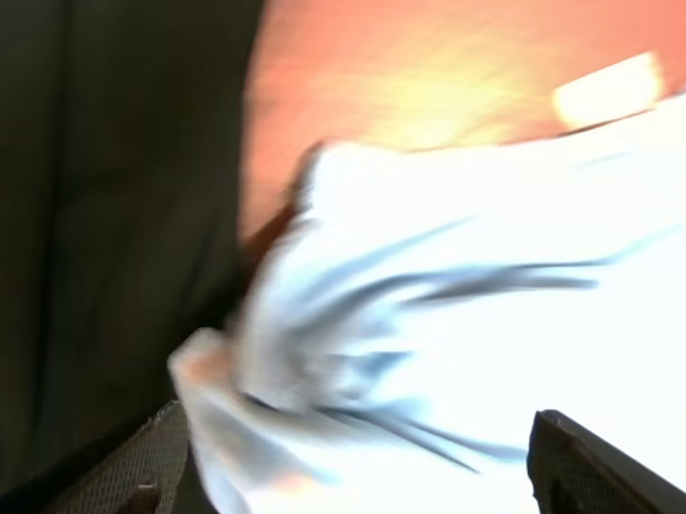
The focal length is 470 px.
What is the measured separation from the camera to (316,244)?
0.176 meters

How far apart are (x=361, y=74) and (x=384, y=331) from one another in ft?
0.316

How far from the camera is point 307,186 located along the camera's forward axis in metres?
0.176

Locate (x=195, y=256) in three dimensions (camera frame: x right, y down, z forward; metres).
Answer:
(-0.052, 0.000, 0.170)

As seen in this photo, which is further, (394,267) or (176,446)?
(394,267)

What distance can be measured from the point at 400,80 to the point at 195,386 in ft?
0.446

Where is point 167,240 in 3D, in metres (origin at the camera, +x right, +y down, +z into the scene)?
(-0.061, -0.006, 0.167)

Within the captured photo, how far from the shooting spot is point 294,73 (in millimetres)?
169

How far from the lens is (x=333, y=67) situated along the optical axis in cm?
17.0

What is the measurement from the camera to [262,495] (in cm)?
18.2

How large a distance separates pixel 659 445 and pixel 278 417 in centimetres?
18.2

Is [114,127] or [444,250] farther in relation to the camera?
[444,250]

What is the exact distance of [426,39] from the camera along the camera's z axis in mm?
172

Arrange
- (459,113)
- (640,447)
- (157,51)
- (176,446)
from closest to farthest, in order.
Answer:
(176,446) → (157,51) → (459,113) → (640,447)

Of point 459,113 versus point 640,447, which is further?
point 640,447

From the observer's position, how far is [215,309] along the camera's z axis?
176 millimetres

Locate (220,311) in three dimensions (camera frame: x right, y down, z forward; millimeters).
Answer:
(-45, 20, 177)

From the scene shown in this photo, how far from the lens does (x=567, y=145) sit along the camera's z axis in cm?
18.4

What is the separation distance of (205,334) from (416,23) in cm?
13.8

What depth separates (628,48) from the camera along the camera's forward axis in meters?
0.182

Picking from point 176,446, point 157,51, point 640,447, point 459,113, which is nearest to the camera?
point 176,446

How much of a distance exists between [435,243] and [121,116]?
0.119m

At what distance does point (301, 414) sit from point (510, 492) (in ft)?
0.341
